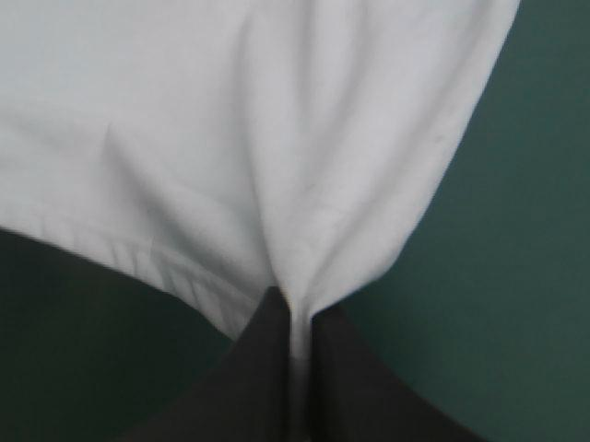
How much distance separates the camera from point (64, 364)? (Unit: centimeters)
Roughly 28.8 cm from the viewpoint.
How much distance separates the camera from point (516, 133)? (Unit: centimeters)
Roughly 28.6 cm from the viewpoint.
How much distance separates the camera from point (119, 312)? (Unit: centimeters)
Roughly 28.9 cm from the viewpoint.
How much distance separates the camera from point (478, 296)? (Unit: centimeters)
Roughly 26.7 cm from the viewpoint.
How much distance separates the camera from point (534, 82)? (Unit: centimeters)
Roughly 29.3 cm from the viewpoint.
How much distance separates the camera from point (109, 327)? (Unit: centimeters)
Roughly 28.8 cm from the viewpoint.
